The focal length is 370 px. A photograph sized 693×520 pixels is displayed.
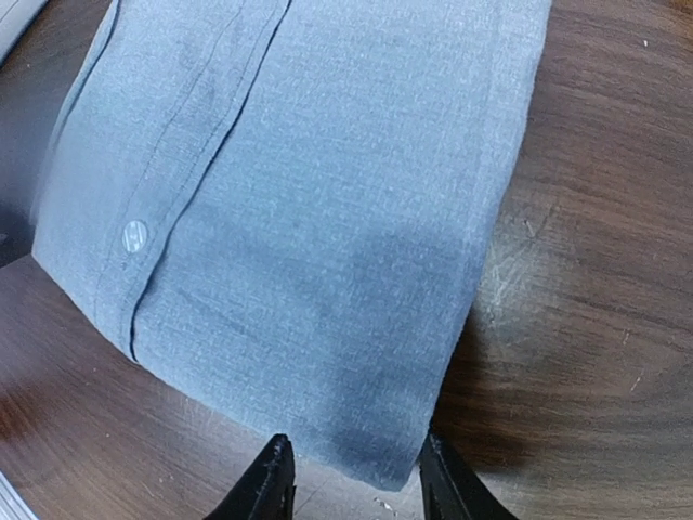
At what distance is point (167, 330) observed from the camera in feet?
0.449

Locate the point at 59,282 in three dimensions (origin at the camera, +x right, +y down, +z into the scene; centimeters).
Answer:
(-17.2, 1.4, 16.8)

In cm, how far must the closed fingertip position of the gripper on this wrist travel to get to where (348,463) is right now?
3.0

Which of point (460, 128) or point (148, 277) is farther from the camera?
point (148, 277)

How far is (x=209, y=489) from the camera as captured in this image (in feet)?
0.452

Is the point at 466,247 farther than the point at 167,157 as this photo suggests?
No

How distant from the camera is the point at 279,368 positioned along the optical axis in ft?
0.405

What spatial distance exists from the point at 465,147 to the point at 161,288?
130 mm

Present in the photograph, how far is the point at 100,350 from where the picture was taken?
161 mm

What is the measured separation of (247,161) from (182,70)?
0.070m

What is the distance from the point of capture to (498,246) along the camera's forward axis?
115 mm

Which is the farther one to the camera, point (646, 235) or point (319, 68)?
point (319, 68)

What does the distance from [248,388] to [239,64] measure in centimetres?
13.4

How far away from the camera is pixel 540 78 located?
113 mm

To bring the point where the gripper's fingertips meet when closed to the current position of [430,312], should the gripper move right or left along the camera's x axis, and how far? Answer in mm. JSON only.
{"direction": "right", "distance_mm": 23}

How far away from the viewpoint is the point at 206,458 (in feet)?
0.455

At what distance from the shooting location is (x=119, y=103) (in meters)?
0.162

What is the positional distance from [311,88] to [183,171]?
6.4 centimetres

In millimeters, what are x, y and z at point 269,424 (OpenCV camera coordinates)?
(-31, 61, 124)

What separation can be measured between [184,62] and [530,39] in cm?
15.6

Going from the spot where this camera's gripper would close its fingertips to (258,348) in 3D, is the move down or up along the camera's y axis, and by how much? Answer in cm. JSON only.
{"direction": "up", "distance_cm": 2.2}

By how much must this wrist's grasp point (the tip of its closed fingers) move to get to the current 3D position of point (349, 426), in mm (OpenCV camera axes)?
(-3, 3, 24)

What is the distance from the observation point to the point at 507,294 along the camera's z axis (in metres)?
0.113

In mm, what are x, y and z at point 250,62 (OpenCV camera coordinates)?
(-44, -84, 139)

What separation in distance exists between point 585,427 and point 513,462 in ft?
0.093
